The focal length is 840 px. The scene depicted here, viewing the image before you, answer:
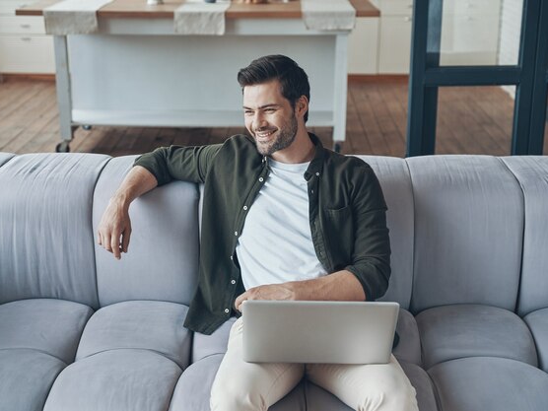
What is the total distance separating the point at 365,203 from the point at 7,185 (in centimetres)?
107

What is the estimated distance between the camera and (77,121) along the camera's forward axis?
521cm

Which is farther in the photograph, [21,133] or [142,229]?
[21,133]

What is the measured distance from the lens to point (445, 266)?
2.48m

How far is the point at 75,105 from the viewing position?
5.33m

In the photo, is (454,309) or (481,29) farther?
(481,29)

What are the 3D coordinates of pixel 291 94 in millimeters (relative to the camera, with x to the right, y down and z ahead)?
(47, -302, 2271)

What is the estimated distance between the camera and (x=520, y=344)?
2261 millimetres

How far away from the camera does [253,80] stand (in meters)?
2.24

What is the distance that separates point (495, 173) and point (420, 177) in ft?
0.77

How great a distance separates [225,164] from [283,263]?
0.35m

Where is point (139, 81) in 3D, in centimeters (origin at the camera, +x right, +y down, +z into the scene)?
(-86, -79, 534)

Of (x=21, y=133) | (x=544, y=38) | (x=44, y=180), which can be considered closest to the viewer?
(x=44, y=180)

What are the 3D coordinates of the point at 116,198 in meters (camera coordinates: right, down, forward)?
(-0.43, -0.02, 2.30)

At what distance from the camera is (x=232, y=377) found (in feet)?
6.38

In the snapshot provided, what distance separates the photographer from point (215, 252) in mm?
2354

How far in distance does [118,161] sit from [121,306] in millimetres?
453

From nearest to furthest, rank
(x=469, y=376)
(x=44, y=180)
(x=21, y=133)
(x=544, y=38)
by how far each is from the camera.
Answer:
(x=469, y=376)
(x=44, y=180)
(x=544, y=38)
(x=21, y=133)

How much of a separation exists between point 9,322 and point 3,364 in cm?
23

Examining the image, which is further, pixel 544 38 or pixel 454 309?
pixel 544 38

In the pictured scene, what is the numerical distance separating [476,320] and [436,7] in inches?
62.1

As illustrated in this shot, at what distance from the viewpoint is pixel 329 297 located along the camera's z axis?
211 centimetres

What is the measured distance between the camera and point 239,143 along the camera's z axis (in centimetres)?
241
